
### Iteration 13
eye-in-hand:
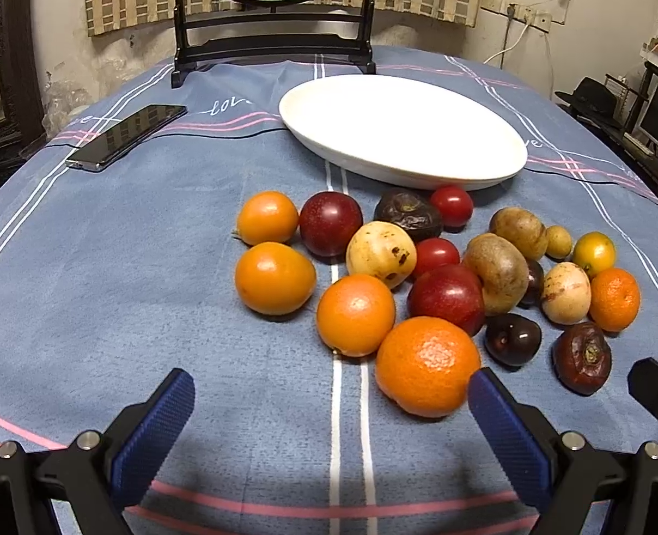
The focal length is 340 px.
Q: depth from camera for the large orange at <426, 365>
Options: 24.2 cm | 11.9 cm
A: 11.9 cm
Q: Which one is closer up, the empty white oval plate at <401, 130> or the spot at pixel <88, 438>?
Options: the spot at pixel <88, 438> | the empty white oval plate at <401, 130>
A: the spot at pixel <88, 438>
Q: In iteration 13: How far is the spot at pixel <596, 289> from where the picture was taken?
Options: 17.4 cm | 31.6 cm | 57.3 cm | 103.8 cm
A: 17.4 cm
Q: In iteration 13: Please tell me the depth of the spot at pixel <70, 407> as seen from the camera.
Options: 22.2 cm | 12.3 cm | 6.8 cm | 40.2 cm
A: 12.3 cm

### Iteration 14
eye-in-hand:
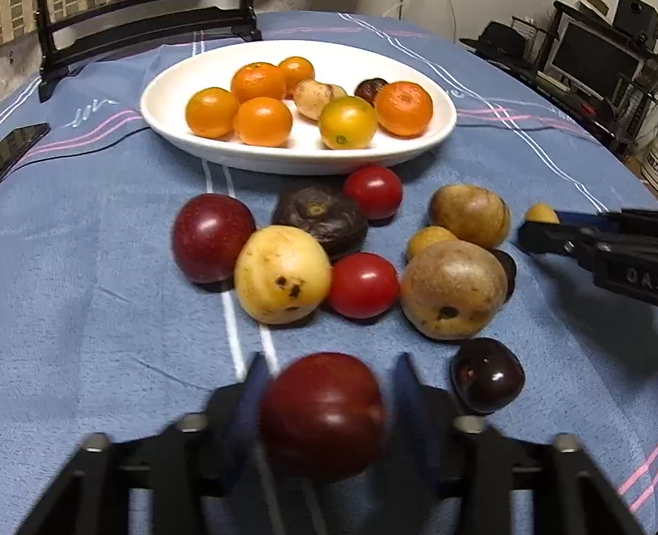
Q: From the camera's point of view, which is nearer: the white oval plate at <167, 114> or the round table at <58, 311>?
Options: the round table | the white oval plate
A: the round table
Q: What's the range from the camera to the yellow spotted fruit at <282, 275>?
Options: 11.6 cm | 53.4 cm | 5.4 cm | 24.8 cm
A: 11.6 cm
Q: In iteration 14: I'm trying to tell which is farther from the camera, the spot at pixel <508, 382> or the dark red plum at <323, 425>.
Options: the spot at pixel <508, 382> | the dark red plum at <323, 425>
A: the spot at pixel <508, 382>
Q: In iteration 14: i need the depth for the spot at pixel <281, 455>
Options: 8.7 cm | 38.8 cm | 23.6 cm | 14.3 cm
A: 8.7 cm
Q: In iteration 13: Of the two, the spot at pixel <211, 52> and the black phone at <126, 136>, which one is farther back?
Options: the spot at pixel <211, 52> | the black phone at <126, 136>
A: the spot at pixel <211, 52>
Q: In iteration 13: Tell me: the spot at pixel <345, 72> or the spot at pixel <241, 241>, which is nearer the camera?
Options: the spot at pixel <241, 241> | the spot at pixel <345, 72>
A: the spot at pixel <241, 241>
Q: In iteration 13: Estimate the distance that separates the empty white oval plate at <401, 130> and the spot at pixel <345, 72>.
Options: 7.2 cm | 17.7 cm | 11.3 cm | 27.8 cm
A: 27.8 cm
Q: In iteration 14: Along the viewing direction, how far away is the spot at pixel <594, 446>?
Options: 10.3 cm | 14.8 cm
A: 10.3 cm
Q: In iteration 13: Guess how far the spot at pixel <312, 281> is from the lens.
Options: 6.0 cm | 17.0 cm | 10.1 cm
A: 17.0 cm
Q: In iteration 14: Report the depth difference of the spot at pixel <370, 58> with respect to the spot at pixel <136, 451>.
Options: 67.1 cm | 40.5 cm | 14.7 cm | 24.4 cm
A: 24.4 cm
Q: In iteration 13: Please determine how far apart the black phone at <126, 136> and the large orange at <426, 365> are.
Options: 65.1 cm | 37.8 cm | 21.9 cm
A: 37.8 cm
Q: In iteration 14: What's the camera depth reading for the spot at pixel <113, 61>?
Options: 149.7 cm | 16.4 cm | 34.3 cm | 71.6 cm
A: 34.3 cm
